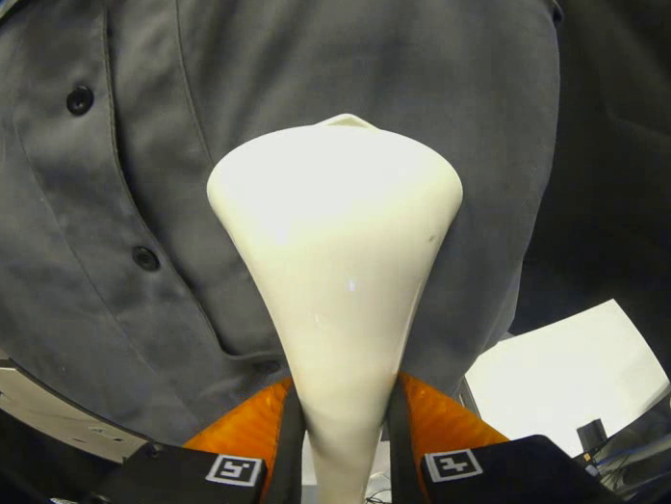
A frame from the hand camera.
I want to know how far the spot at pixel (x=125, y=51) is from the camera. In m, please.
0.091 meters
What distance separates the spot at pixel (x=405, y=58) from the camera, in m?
0.122 meters
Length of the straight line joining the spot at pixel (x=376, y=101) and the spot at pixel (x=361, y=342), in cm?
12.5 centimeters
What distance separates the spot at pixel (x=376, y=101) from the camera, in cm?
13.3 centimeters
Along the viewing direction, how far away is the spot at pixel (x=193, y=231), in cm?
14.5 centimeters
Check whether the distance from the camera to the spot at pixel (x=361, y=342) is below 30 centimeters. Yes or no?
yes
